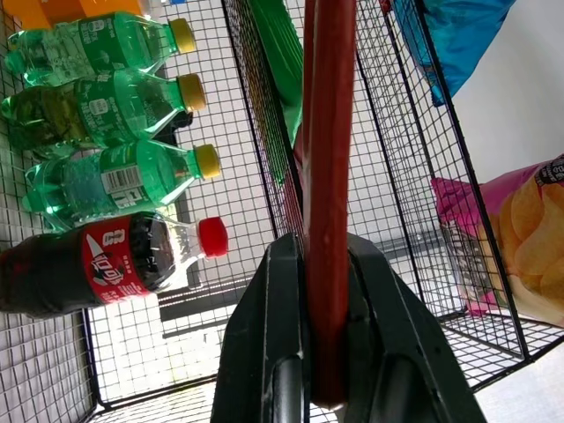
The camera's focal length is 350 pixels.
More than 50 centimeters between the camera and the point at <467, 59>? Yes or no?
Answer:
no
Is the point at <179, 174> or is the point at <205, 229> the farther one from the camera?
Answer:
In this photo, of the point at <179, 174> and the point at <205, 229>, the more distant one is the point at <179, 174>.
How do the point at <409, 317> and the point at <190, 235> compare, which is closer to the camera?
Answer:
In this photo, of the point at <409, 317> and the point at <190, 235>, the one closer to the camera is the point at <409, 317>.
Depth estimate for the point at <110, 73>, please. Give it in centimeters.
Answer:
The camera sees the point at <110, 73> at a depth of 27.9 centimeters.
